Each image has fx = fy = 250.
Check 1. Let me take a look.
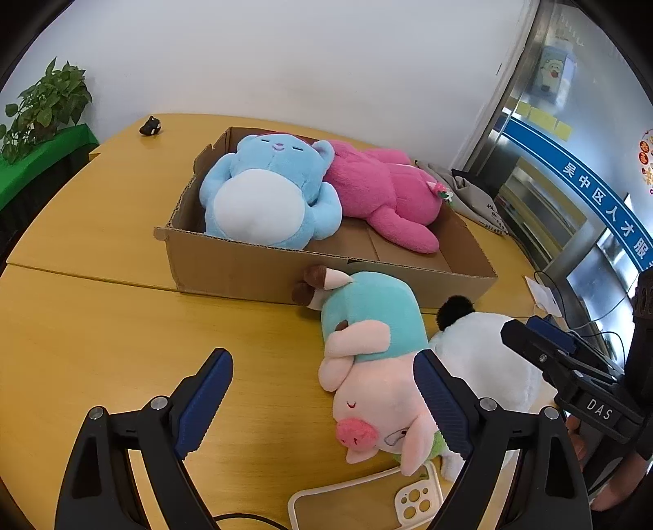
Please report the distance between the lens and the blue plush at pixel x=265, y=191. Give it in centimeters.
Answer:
24.2 cm
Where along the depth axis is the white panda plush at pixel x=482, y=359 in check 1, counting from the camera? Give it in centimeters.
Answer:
18.8 cm
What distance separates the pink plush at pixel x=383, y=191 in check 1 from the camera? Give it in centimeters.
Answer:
38.3 cm
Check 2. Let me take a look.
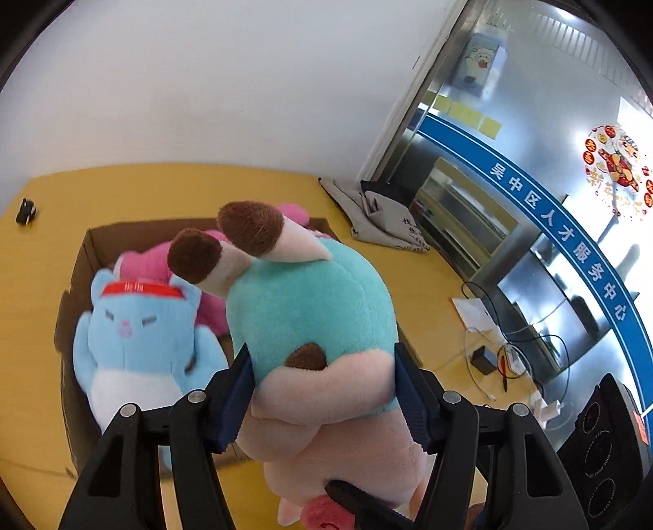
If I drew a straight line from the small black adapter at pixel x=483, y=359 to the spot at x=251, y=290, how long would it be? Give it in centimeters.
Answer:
58.5 cm
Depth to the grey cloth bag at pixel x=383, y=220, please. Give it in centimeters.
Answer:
73.0 cm
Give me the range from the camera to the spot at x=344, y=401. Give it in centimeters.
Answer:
8.7 cm
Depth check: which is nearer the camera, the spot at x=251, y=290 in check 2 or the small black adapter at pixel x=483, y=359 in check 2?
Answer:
the spot at x=251, y=290 in check 2
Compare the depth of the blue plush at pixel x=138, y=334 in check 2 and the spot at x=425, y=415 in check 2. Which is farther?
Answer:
the blue plush at pixel x=138, y=334 in check 2
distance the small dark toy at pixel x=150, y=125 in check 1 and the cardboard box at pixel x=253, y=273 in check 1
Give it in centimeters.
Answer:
63.6 cm
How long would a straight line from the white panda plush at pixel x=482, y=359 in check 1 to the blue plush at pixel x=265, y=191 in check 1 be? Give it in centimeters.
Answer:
26.8 cm
